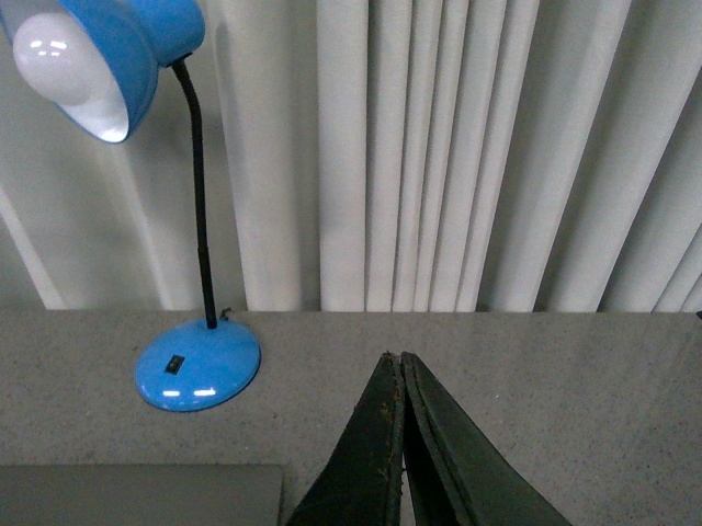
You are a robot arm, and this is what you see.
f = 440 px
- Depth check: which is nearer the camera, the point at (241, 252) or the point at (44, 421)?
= point at (44, 421)
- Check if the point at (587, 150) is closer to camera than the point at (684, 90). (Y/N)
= N.
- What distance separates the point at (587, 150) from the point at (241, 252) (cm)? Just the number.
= 43.6
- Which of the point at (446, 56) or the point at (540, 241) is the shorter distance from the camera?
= point at (446, 56)
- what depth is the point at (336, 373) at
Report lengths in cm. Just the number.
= 49.9
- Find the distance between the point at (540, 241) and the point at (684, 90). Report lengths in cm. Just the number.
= 20.4
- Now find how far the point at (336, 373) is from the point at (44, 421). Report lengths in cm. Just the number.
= 30.1
